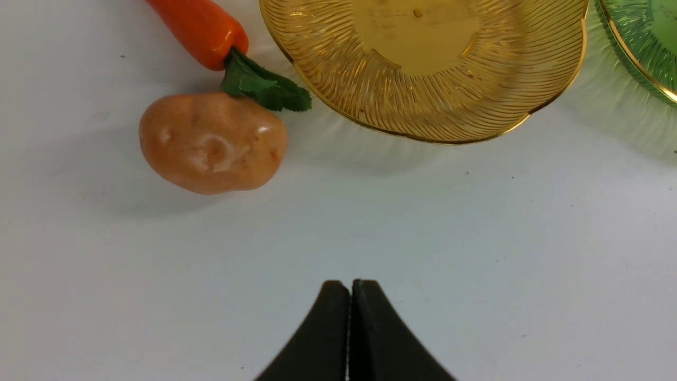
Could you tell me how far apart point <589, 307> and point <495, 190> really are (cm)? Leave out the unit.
10.9
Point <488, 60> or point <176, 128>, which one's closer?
point <176, 128>
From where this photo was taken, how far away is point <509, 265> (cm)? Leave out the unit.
35.5
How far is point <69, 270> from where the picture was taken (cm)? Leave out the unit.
32.3
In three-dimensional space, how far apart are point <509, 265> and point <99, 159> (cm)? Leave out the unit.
30.7
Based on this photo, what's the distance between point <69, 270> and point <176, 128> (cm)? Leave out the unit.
12.8
